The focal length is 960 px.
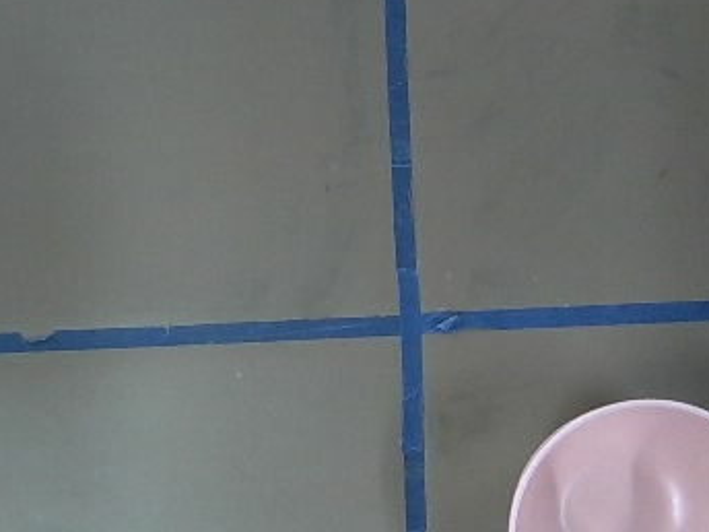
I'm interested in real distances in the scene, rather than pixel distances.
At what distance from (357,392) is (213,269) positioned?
0.091 metres

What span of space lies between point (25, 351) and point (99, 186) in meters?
0.088

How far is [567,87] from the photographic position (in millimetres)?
462

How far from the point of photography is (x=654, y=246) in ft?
1.515

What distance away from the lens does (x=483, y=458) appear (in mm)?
460

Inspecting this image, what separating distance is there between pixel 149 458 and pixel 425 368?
5.55 inches

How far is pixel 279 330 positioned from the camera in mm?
459

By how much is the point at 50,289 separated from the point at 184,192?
0.080 meters

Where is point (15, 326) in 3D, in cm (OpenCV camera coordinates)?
(-16.4, 2.9, 45.8)

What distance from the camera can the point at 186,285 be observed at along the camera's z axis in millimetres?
459

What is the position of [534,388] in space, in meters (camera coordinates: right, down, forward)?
(0.087, 0.059, 0.461)

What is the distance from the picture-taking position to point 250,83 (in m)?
0.461

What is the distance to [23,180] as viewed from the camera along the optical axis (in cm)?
45.9

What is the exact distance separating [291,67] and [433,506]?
22.1 cm

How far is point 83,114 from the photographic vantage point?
1.510ft

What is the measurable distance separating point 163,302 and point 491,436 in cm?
17.1

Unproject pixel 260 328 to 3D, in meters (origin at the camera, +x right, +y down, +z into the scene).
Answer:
(-0.045, 0.030, 0.459)

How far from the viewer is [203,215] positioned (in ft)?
1.508
